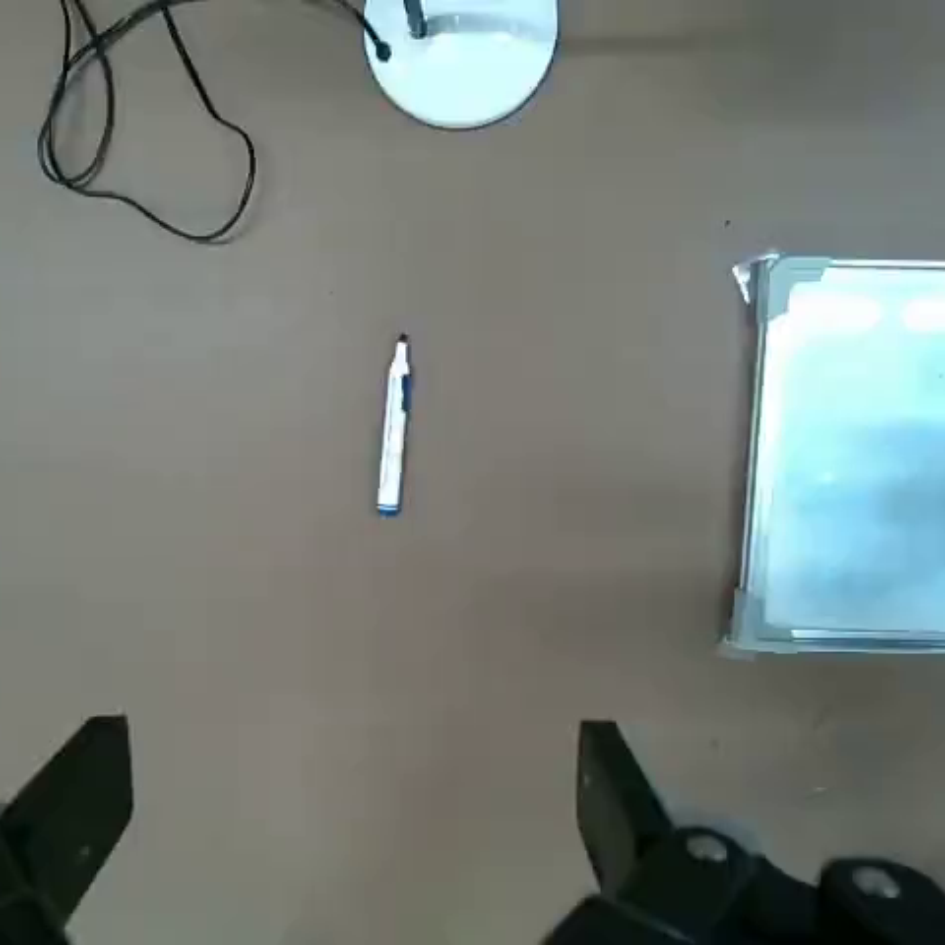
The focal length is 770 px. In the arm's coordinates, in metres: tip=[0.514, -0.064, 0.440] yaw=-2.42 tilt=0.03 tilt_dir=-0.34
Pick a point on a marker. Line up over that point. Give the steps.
Marker: at (398, 375)
Where the gripper would land: (407, 494)
Error right in the image ≈ -0.007 m
Error up in the image ≈ 0.091 m
Image right, in the arm's axes = (cos(yaw), sin(yaw)) = (cos(-2.42), sin(-2.42)) = (-0.751, -0.661)
Image up, in the arm's axes = (-sin(yaw), cos(yaw)) = (0.661, -0.751)
Move = error right × image right + error up × image up = -0.007 × (-0.751, -0.661) + 0.091 × (0.661, -0.751) = (0.065, -0.064) m
Goal = tip + move = (0.514, -0.064) + (0.065, -0.064) = (0.579, -0.128) m
Length of the move = √(0.065² + (-0.064)²) = 0.091 m
Lined up before moving (within 0.02 m)? 0.091 ≥ 0.02, so no
